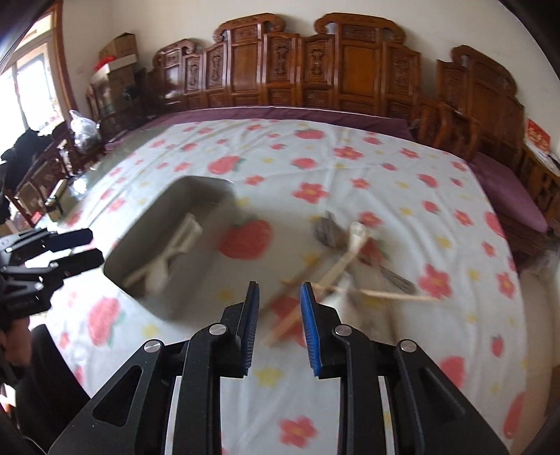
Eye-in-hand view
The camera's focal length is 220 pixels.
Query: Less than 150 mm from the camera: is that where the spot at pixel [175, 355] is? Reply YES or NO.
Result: YES.
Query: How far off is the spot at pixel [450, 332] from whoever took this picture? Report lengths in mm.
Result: 177 mm.
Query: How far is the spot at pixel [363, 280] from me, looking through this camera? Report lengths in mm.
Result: 242 mm.
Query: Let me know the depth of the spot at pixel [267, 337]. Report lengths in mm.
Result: 205 mm.
